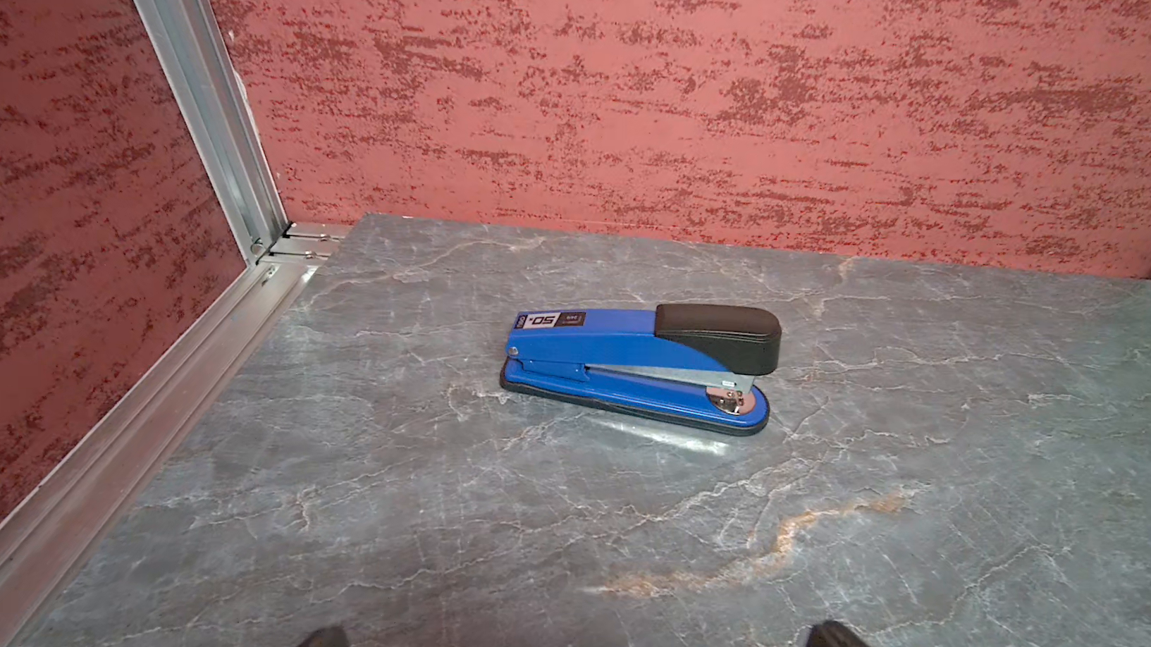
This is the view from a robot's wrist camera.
What gripper opening do I need for the blue stapler (inches)? No need to be exact.
2
How far is the blue stapler from me, looking through this camera (inches)? No need to be exact.
10
Check the length of the blue stapler. I need it in inches. No need to be exact.
5
